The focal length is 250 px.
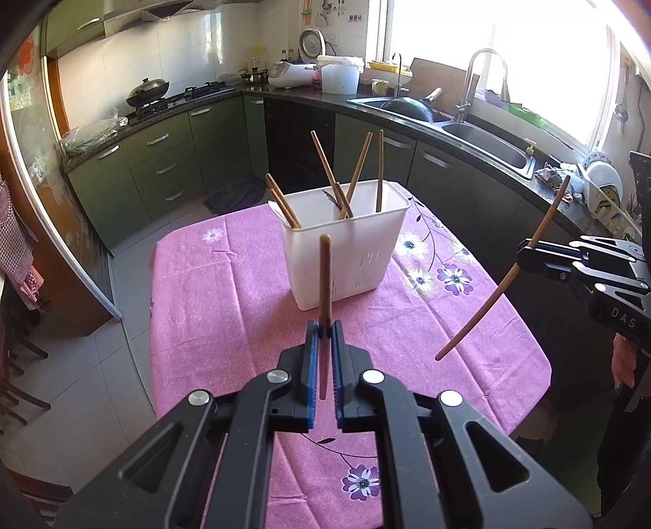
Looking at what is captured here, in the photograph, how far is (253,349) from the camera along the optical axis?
31.6 centimetres

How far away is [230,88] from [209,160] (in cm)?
54.8

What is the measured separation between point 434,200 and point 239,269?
2.419 feet

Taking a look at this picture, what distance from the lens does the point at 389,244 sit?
305mm

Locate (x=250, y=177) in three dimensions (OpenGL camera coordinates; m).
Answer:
(-0.594, 0.733, -1.895)

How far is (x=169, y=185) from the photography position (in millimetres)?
1430

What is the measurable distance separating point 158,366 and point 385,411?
1.153 feet

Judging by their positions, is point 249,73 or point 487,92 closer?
point 487,92

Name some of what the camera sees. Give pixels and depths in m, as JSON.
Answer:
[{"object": "dark counter", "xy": [434, 135], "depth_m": 0.690}, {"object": "white slotted utensil holder", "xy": [346, 248], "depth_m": 0.279}, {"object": "pink flowered tablecloth", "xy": [228, 293], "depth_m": 0.373}, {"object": "sink", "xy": [484, 143], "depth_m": 0.859}]

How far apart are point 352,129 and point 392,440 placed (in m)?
1.088

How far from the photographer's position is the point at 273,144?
144.1 centimetres

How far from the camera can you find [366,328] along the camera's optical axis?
0.342m

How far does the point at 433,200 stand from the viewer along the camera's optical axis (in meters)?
0.834

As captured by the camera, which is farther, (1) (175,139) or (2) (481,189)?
(1) (175,139)

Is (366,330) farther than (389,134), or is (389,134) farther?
(389,134)

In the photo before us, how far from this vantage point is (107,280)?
1123 millimetres

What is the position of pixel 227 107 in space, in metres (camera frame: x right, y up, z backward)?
(-0.646, 1.079, -1.352)

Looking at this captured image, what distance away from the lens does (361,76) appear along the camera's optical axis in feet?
3.985
